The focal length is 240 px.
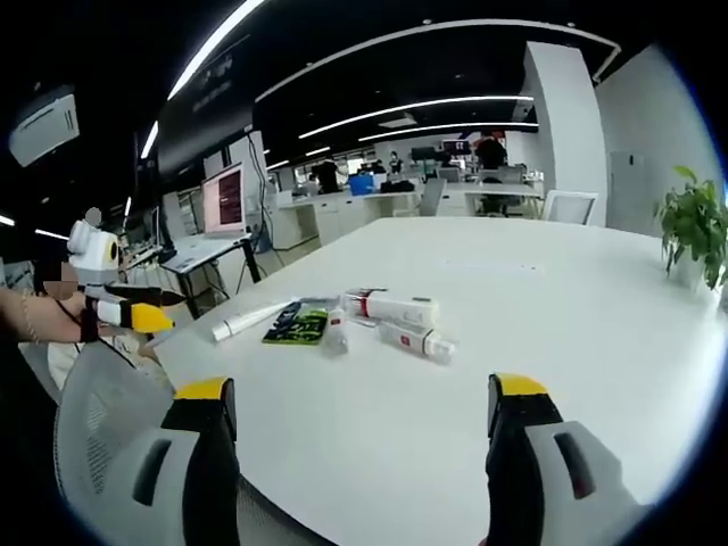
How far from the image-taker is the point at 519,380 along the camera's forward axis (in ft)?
0.27

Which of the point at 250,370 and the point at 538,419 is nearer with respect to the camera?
the point at 538,419

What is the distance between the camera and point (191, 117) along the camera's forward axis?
0.53 metres

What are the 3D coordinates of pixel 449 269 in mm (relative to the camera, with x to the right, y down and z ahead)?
(215, -11, 553)

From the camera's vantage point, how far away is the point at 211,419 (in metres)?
0.06

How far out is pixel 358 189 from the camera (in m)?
2.91

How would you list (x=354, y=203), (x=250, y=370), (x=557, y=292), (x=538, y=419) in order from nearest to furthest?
(x=538, y=419) < (x=250, y=370) < (x=557, y=292) < (x=354, y=203)

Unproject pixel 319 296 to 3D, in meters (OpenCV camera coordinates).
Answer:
(-0.094, 0.052, 0.537)

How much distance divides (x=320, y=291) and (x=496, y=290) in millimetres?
387

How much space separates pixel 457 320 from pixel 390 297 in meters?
0.12

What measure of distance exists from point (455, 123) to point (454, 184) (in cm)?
372.1

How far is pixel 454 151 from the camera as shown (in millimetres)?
4401

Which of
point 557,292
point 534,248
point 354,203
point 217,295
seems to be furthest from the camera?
point 354,203

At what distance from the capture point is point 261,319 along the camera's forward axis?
18.31 inches

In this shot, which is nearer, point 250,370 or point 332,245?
point 250,370

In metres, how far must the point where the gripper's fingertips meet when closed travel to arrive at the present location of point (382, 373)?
0.18

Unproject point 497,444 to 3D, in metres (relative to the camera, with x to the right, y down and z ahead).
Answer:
(0.049, 0.062, 0.060)

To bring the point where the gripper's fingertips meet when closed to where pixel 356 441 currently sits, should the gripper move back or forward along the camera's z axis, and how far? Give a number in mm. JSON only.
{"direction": "forward", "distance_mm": 77}

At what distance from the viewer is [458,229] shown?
2.833ft

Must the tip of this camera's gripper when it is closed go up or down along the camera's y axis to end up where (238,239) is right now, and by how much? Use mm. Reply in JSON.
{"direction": "up", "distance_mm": 160}

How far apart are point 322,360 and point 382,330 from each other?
0.10 meters

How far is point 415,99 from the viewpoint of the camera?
3932 millimetres

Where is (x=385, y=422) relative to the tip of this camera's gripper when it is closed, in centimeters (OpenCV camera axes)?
(1.5, 10.6, 9.6)

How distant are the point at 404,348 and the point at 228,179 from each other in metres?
0.76

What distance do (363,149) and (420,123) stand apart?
5.606ft

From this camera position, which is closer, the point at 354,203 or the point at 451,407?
the point at 451,407

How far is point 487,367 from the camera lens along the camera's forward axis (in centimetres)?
26.0
